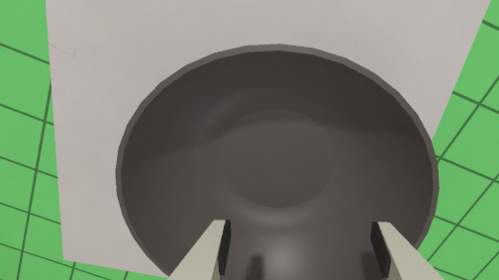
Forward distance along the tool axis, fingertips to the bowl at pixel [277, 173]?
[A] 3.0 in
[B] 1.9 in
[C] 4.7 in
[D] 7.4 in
A
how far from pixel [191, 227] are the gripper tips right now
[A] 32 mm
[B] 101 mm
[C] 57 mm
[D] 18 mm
B
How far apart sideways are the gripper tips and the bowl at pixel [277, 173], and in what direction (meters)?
left by 0.010 m
